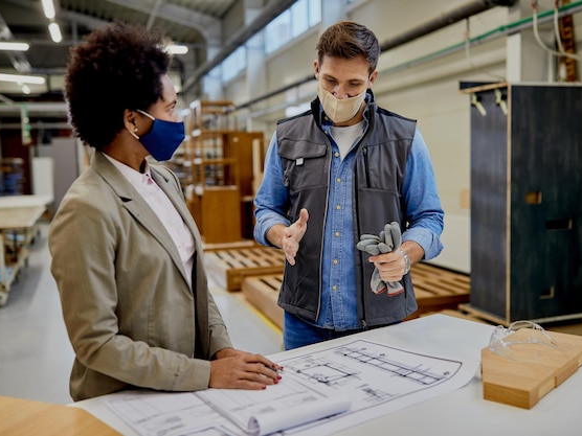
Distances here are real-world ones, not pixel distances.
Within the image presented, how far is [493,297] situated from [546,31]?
2345mm

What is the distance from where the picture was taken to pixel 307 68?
34.0 feet

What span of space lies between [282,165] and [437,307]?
3.12m

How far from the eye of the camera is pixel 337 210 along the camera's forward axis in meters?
1.89

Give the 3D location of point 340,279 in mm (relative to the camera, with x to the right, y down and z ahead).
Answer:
(171, 212, 1876)

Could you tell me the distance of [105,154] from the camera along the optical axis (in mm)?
1425

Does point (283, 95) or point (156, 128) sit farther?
point (283, 95)

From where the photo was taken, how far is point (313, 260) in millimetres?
1911

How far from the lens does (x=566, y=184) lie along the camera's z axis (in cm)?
403

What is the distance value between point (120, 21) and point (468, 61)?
482 cm

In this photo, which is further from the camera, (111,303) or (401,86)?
(401,86)

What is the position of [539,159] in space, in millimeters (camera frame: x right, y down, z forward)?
(1808, -426, 3947)

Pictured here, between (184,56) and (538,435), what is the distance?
1987cm

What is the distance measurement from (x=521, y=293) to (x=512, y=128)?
47.3 inches

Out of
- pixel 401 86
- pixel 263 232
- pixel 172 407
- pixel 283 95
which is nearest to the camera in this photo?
pixel 172 407

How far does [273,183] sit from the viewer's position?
206cm

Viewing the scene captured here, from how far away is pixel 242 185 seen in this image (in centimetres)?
857

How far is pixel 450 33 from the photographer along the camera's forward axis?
5978 mm

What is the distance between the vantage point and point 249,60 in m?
13.1

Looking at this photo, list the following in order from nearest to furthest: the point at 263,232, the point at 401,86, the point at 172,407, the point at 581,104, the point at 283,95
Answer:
the point at 172,407, the point at 263,232, the point at 581,104, the point at 401,86, the point at 283,95

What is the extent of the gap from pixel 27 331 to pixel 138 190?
4464 millimetres

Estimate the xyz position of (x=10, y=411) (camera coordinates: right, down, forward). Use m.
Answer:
(-0.59, 0.41, 1.16)

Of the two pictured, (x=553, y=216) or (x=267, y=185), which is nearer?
(x=267, y=185)
